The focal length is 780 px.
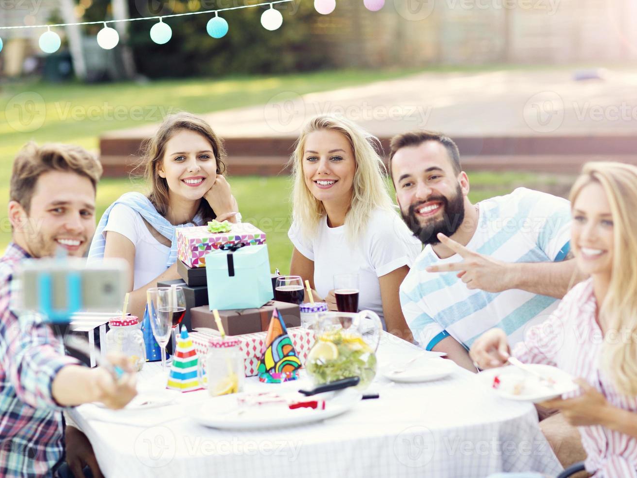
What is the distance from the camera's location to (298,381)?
2.48 meters

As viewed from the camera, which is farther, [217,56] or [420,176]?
[217,56]

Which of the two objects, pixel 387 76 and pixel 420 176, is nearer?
pixel 420 176

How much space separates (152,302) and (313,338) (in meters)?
0.58

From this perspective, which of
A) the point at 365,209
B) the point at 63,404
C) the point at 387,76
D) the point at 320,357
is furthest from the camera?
the point at 387,76

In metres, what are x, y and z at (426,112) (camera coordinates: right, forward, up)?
(1.65, 11.89, 1.93)

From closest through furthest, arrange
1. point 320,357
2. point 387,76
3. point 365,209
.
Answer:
point 320,357, point 365,209, point 387,76

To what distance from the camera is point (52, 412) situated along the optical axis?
85.8 inches

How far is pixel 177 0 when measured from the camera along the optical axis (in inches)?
763

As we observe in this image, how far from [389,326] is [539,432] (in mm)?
1360

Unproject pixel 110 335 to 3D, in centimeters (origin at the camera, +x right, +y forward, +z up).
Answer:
(-71, 266, -33)

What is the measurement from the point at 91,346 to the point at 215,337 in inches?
17.7

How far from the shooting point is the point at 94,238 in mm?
3798

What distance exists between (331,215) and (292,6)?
16.7 metres

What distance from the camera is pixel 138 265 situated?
3.66 metres

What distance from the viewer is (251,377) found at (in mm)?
2539

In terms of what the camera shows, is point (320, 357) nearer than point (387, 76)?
Yes

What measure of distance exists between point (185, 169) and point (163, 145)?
187mm

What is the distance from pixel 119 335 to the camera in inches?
105

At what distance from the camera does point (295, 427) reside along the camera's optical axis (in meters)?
2.05

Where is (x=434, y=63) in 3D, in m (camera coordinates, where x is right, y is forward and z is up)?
(2.94, 19.78, 4.46)

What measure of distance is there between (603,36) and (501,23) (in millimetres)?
2403

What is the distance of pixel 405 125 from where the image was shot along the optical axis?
10891 millimetres
